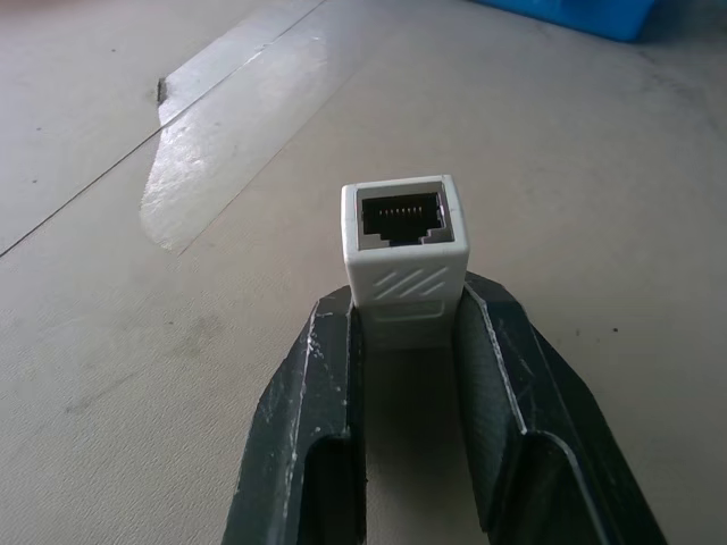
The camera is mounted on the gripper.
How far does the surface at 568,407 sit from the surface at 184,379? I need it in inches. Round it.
3
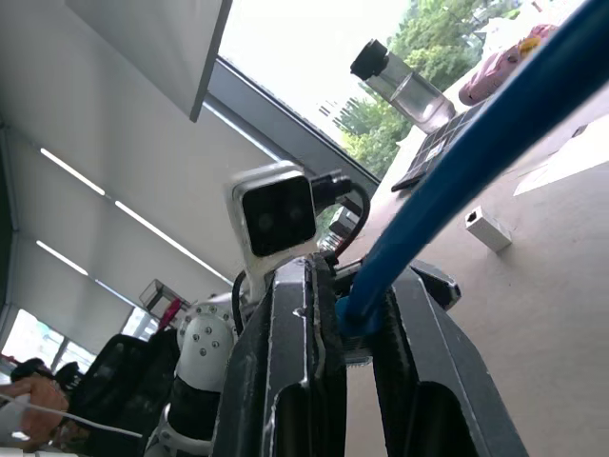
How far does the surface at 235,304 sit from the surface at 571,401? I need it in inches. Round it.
8
